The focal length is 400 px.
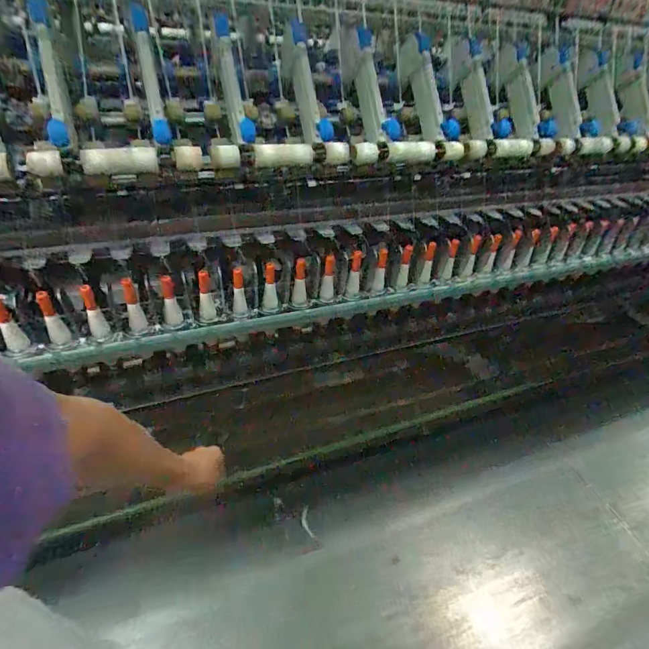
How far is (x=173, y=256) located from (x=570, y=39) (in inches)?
47.45

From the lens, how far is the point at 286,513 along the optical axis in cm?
122.4

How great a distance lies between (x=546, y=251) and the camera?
1152mm

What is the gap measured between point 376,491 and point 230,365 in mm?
711

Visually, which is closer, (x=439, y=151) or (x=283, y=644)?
(x=439, y=151)

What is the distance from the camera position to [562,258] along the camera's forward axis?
1192 millimetres

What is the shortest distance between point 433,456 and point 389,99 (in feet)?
3.77

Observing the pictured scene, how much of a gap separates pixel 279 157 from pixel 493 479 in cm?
133.5

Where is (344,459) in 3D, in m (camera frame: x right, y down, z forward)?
(0.066, 0.454, 1.338)

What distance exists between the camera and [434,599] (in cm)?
112.9

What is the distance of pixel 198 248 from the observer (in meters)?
0.75

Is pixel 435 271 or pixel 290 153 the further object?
pixel 435 271

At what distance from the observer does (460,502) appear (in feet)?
4.46

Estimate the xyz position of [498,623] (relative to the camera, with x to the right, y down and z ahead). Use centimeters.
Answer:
(48.3, 82.9, 110.5)

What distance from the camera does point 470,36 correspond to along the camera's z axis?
3.600 ft

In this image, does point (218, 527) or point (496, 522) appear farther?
point (496, 522)

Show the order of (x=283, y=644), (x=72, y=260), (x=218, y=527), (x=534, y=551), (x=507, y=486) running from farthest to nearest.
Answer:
(x=507, y=486), (x=534, y=551), (x=218, y=527), (x=283, y=644), (x=72, y=260)

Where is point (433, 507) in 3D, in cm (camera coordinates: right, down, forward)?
(36.1, 60.8, 132.1)

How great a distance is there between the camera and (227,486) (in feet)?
3.73

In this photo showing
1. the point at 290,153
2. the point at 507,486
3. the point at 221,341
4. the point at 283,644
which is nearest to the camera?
the point at 290,153

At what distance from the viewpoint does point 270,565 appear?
113.3 centimetres

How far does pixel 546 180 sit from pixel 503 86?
0.29 metres

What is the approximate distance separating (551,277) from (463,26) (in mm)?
749
